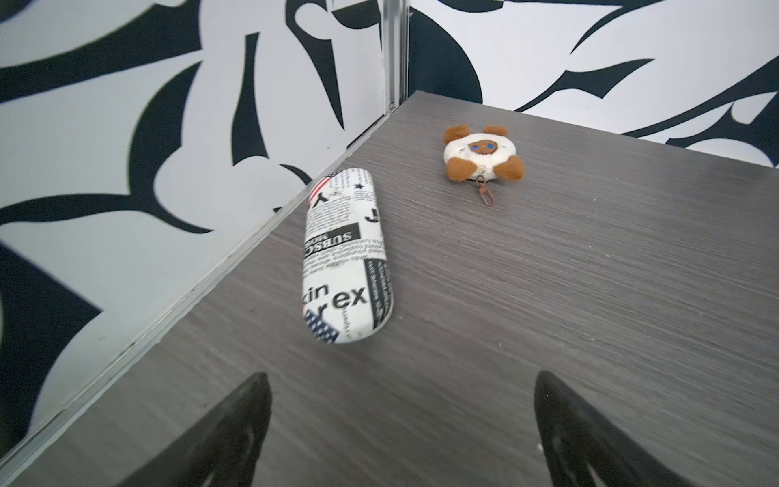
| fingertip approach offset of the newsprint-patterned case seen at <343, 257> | 96 mm |
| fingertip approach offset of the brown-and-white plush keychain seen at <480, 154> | 218 mm |
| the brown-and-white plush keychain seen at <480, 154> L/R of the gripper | Right |
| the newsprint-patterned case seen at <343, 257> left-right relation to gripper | Left |
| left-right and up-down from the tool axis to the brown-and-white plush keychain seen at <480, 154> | Right 85 mm, up 32 mm |
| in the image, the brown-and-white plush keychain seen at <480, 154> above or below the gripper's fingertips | Above |
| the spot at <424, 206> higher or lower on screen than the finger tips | Higher |
